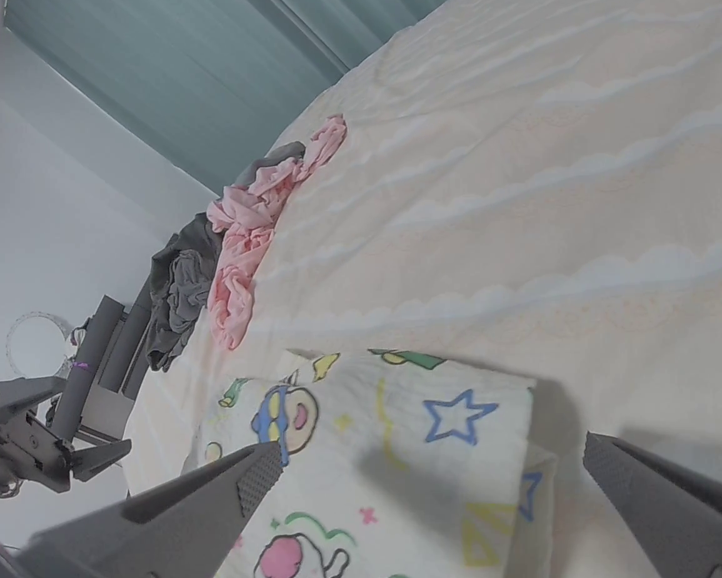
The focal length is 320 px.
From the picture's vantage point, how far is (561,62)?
8.16 inches

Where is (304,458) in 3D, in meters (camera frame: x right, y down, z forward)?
(-0.025, 0.069, 0.124)

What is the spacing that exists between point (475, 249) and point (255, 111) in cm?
191.9

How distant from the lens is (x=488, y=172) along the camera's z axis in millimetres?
200

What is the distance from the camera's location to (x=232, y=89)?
159.1 cm

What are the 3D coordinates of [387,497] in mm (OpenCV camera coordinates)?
(6, 67, 94)

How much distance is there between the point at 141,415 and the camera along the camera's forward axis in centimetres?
72.5

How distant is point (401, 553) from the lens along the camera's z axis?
0.083 meters

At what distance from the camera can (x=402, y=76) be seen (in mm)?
525

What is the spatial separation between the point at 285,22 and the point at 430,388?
167.6cm

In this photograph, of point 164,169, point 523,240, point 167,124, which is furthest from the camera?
point 164,169

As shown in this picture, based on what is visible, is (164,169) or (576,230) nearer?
(576,230)

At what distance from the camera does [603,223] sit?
4.85 inches

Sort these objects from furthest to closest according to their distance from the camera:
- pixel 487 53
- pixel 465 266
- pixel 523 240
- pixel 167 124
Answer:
pixel 167 124 → pixel 487 53 → pixel 465 266 → pixel 523 240

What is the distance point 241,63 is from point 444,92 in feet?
5.236

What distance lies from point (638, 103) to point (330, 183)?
384 mm

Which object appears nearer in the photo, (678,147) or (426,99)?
(678,147)

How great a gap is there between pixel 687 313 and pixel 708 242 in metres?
0.033

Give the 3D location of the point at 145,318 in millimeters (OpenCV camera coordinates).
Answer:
(-1503, 199, 2084)

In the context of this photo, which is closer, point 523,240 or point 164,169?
point 523,240

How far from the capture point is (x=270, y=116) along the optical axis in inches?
66.58

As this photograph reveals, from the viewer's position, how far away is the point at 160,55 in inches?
57.76

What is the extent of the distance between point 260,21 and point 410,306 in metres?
1.671
